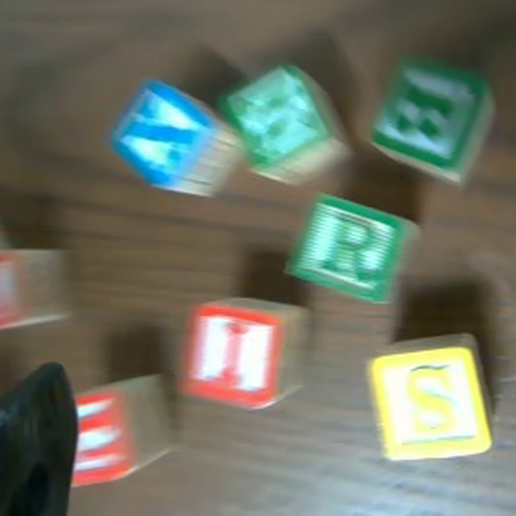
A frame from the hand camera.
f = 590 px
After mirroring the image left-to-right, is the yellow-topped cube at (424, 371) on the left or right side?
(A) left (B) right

A

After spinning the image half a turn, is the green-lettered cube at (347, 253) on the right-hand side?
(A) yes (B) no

B

